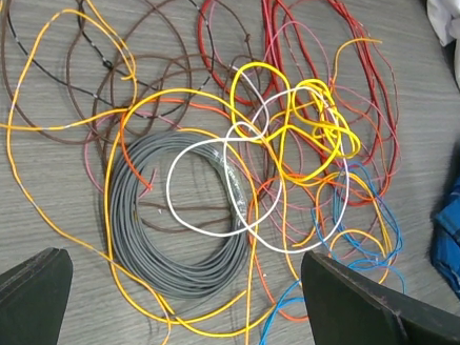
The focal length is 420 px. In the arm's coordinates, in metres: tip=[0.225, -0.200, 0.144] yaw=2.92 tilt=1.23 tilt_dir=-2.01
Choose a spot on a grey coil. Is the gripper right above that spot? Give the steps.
Grey coil: pixel (176, 280)
Spot straight below the gripper: (75, 291)
Offset right in the image ≈ 0.065 m
Offset up in the image ≈ 0.011 m
Image right, in the arm's axes = (cos(yaw), sin(yaw)) = (cos(2.92), sin(2.92)) = (-0.976, 0.220)
Image up, in the arm's axes = (-sin(yaw), cos(yaw)) = (-0.220, -0.976)
Move = offset right * image right + offset up * image up = 0.065 * (-0.976, 0.220) + 0.011 * (-0.220, -0.976) = (-0.066, 0.004) m
Target = tip + move = (0.225, -0.200) + (-0.066, 0.004) = (0.159, -0.196) m
Length of the move = sqrt((-0.066)^2 + 0.004^2) = 0.066 m
Lined up (within 0.02 m)? 0.066 >= 0.02, so no
